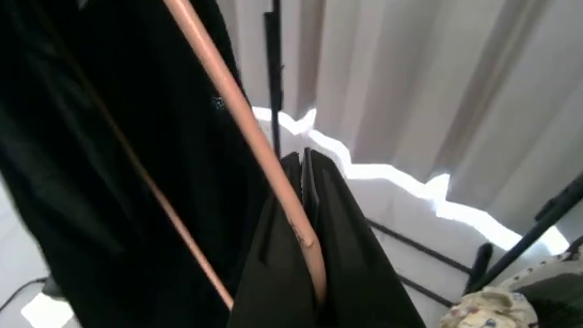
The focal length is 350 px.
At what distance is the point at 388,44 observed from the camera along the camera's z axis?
45.22 inches

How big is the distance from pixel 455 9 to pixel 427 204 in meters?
0.69

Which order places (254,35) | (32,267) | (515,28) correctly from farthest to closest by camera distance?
(254,35) > (32,267) > (515,28)

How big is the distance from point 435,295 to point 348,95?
788mm

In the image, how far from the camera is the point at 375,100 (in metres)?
1.33

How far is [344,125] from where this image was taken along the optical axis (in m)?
1.52

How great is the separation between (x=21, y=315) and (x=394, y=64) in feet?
4.95

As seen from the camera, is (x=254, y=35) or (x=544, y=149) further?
(x=254, y=35)

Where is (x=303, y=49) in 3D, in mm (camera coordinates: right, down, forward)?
(47, -455, 1379)

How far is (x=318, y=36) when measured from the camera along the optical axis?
129.1cm

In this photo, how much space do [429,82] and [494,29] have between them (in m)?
0.24

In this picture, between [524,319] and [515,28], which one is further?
[515,28]

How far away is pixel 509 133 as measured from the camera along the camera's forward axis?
1.09 m

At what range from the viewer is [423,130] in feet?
4.22

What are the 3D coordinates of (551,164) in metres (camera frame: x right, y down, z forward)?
(0.787, 0.000, 1.071)

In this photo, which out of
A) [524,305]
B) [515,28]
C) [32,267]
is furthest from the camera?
[32,267]

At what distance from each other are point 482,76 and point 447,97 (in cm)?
12.5

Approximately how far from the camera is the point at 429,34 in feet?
3.46

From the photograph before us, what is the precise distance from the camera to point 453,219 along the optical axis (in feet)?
4.24

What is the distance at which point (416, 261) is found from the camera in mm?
1203

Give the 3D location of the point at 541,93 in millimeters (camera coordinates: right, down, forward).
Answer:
(687, -194, 973)

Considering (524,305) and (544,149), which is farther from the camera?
(544,149)

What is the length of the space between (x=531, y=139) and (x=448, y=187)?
1.154 ft
